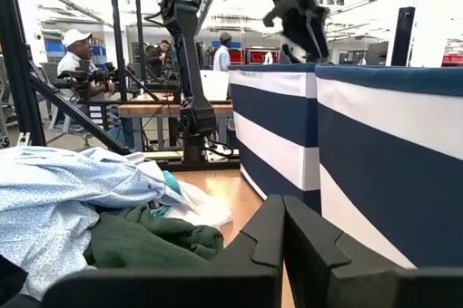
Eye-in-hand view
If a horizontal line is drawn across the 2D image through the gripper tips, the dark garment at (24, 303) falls below it.
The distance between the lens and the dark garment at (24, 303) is 22 cm.
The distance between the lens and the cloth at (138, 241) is 33 cm.
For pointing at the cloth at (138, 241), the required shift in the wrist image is down.
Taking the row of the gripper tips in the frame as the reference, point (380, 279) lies below it.
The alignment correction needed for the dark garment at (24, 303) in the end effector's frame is 19 cm left and 12 cm down.
